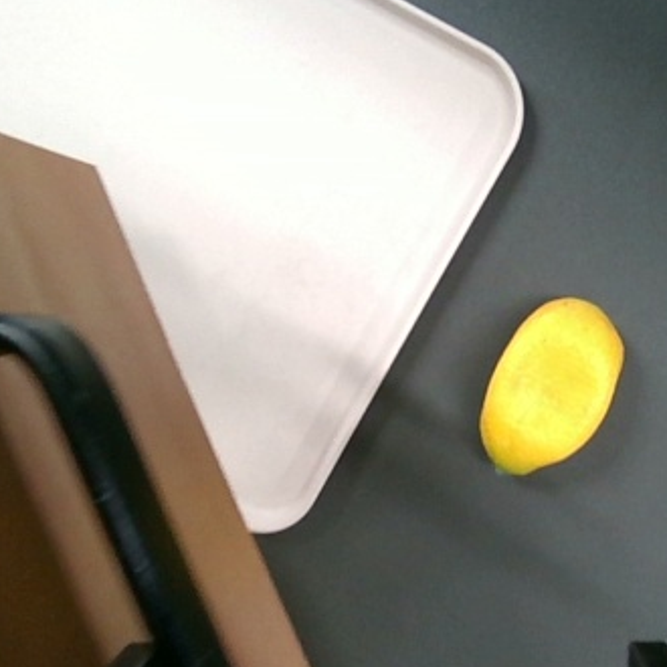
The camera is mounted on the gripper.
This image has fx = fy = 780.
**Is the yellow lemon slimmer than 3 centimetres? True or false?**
false

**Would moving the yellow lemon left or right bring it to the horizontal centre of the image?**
left

